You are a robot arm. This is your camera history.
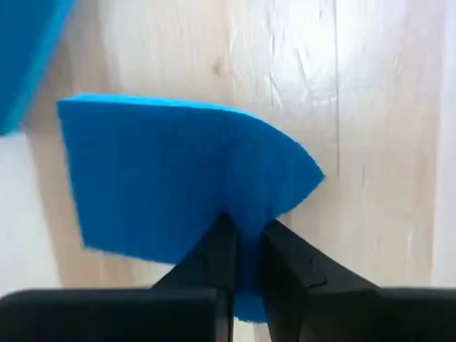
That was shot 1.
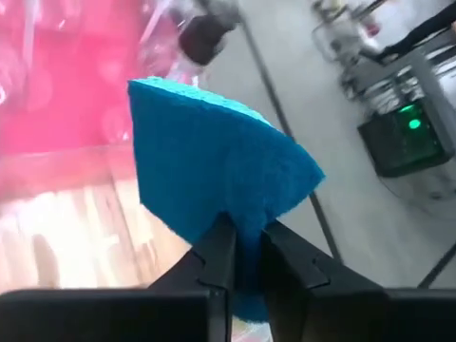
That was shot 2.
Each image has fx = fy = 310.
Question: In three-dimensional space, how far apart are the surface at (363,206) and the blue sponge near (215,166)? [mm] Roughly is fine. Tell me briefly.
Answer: approx 2459 mm

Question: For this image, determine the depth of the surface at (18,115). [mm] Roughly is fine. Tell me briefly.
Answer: That's 284 mm.

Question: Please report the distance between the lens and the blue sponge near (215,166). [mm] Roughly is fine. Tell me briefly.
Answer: About 101 mm.

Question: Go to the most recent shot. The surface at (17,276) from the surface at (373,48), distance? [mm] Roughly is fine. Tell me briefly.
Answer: I'd say 3451 mm.

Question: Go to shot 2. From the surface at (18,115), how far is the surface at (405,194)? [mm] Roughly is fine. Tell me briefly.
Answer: approx 3061 mm

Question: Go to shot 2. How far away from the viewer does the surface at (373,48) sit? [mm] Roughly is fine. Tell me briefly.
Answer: That's 3038 mm.

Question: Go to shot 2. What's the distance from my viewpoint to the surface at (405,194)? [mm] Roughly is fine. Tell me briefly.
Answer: Somewhere near 2774 mm.

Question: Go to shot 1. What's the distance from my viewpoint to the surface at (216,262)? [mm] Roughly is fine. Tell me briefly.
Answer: Somewhere near 69 mm.

